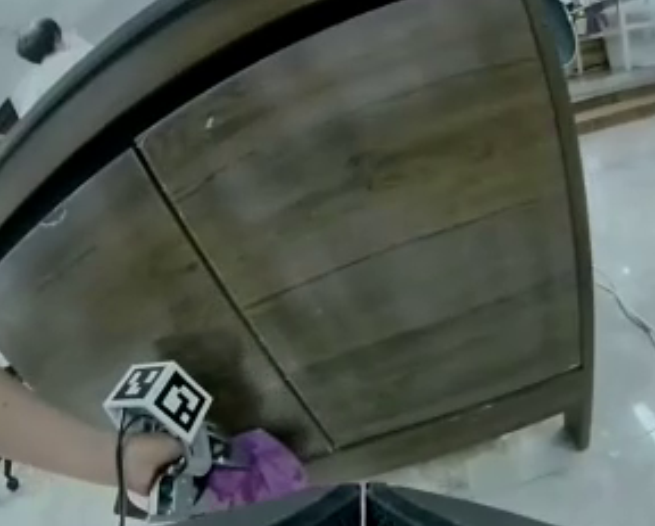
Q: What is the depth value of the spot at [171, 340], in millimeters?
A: 384
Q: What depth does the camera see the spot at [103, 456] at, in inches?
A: 10.6
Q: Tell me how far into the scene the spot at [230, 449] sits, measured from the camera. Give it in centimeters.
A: 37.3
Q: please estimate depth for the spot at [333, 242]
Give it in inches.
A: 13.1
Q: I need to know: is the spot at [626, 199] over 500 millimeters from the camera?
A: yes
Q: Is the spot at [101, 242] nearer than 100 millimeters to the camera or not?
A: no
